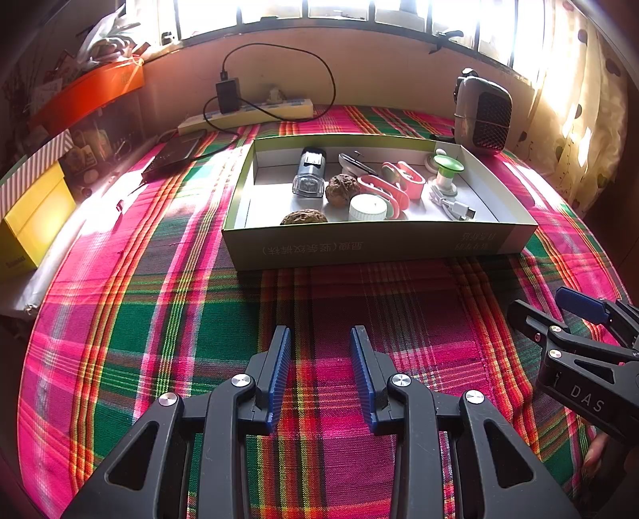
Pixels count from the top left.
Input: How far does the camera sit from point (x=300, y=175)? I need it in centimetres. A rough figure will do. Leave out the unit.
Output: 19
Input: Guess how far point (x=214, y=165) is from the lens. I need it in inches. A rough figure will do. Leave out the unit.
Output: 10
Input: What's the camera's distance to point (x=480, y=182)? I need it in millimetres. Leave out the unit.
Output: 213
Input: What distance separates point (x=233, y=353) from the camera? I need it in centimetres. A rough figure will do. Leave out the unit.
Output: 12
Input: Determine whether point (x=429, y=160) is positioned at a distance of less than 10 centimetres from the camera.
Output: No.
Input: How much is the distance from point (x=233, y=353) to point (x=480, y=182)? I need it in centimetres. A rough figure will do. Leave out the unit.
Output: 28
